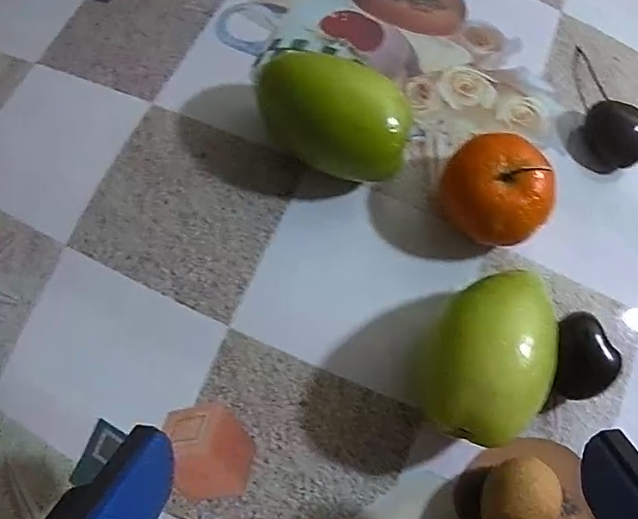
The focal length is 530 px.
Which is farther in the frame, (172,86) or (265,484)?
(172,86)

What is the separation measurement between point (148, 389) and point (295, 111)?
97 millimetres

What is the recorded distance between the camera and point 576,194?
7.05 inches

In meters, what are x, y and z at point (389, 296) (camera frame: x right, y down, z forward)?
(0.023, 0.012, 0.167)

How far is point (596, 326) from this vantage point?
0.143m

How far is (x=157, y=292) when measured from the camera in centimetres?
16.7

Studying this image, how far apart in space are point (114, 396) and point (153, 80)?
0.387 ft

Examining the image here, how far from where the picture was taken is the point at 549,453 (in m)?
0.152

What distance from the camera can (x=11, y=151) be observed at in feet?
0.600

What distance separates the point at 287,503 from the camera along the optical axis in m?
0.147

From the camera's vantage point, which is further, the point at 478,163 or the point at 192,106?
the point at 192,106

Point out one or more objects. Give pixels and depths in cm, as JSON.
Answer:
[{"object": "green mango", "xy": [491, 357], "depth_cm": 12.6}, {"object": "small brown longan", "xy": [522, 497], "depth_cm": 12.7}, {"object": "dark cherry", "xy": [615, 133], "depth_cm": 17.0}, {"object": "dark plum", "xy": [585, 357], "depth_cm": 14.2}]

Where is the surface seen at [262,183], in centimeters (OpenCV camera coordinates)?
(-1.9, -2.6, 17.9)

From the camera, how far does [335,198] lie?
17.8 cm

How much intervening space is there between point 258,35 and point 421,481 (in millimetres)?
174

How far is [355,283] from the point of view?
0.169m

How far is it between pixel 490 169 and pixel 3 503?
195mm
